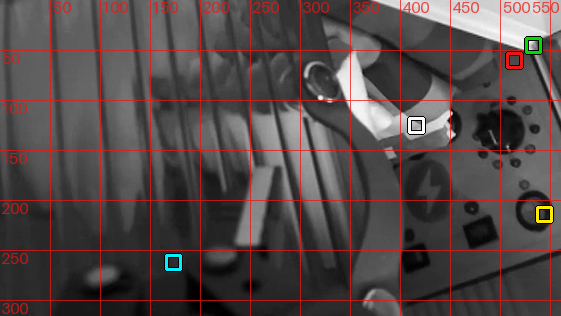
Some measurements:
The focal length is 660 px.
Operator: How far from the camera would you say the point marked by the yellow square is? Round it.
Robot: 38cm
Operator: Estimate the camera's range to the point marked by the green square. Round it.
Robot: 39cm
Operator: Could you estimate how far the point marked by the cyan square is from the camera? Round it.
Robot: 17cm
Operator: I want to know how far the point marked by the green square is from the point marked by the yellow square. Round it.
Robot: 10cm
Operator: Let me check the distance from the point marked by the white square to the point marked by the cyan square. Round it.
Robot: 24cm
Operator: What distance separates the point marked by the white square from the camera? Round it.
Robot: 39cm
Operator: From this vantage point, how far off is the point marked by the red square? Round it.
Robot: 39cm
